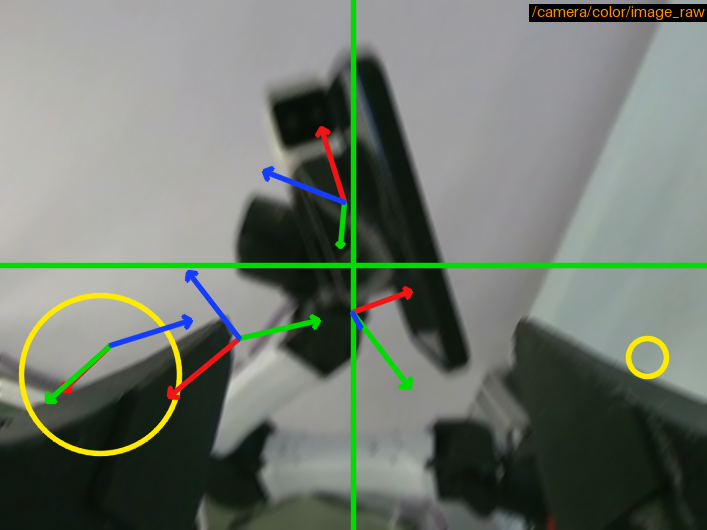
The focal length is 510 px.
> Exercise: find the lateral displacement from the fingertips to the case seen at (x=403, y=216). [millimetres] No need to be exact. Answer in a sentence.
Taken left-right from the claw, the case seen at (x=403, y=216) is located 13 millimeters right.
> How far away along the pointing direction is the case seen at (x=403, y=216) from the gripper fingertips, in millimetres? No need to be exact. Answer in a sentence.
Along where the gripper points, the separation between its tips and the case seen at (x=403, y=216) is 75 millimeters.
